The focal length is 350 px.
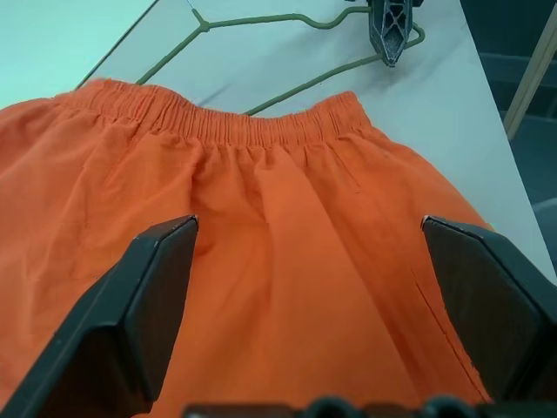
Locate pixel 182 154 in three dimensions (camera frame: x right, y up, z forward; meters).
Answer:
(-0.056, 0.031, 0.202)

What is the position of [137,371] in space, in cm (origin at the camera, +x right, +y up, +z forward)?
(-2.7, -3.1, 6.5)

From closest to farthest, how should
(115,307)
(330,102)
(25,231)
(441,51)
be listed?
(115,307)
(25,231)
(330,102)
(441,51)

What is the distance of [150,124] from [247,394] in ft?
0.523

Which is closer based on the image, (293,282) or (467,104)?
(293,282)

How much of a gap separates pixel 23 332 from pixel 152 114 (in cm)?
13.4

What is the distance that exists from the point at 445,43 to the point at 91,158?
0.978 feet

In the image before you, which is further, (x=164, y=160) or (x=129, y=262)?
(x=164, y=160)

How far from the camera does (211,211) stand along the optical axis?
0.594 ft

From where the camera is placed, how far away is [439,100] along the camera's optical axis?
26.0cm

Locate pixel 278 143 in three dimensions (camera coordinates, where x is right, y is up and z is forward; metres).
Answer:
(0.000, 0.041, 0.221)

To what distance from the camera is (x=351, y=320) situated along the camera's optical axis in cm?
13.6

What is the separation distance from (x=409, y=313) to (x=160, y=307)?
110 millimetres

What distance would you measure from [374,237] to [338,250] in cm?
2.3

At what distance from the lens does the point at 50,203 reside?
7.00 inches

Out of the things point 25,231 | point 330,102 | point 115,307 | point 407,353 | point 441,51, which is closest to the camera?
point 115,307

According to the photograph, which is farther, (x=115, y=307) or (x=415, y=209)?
(x=415, y=209)

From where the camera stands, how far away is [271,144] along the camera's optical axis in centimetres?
21.1

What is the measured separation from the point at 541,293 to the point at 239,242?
5.02 inches

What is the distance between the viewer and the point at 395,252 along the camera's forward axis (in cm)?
15.8

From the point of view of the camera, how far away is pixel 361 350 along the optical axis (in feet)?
0.430

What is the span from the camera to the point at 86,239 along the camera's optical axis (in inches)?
6.52

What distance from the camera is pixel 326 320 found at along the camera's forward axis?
138mm
